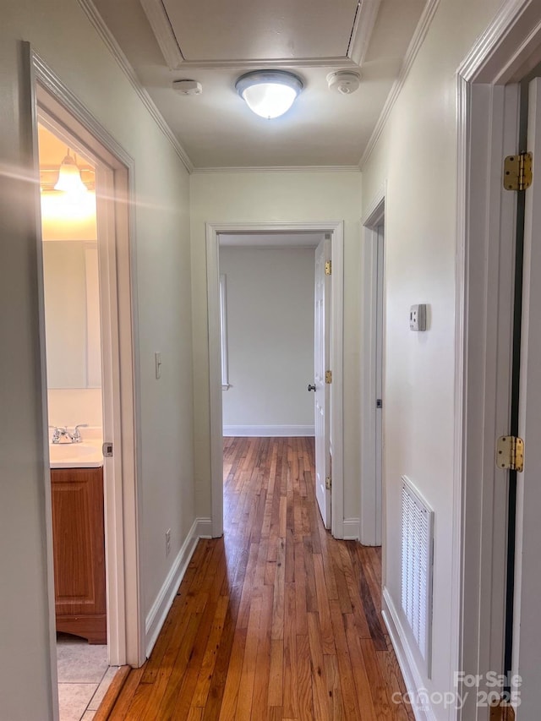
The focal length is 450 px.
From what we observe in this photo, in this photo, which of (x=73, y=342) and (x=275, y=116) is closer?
(x=275, y=116)

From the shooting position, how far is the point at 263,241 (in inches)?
215

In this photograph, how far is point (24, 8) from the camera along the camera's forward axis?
3.59ft

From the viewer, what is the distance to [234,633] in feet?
6.98

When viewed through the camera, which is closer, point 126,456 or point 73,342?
point 126,456

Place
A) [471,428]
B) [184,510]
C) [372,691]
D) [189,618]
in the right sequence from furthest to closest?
1. [184,510]
2. [189,618]
3. [372,691]
4. [471,428]

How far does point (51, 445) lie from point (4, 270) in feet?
4.93

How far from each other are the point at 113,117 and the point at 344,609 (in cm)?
246

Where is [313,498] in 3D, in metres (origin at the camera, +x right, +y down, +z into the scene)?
(0.36, 1.16, 3.81)

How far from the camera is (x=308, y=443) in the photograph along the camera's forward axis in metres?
5.64

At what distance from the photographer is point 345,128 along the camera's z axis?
7.84ft

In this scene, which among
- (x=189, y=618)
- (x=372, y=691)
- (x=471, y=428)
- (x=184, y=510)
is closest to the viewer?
(x=471, y=428)

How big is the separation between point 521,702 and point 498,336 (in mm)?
999

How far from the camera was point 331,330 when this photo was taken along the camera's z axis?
303 cm

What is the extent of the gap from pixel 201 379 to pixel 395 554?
5.26 feet

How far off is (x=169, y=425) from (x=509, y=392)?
1689 millimetres

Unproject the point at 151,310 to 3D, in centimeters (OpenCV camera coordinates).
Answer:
(-56, -23, 211)

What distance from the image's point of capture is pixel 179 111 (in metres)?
2.19

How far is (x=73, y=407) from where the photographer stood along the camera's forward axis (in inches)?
97.7

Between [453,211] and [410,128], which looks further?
[410,128]

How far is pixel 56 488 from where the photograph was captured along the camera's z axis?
1957 mm

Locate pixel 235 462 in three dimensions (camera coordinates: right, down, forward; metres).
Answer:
(-0.38, 1.10, 4.84)

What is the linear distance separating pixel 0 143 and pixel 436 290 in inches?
49.9
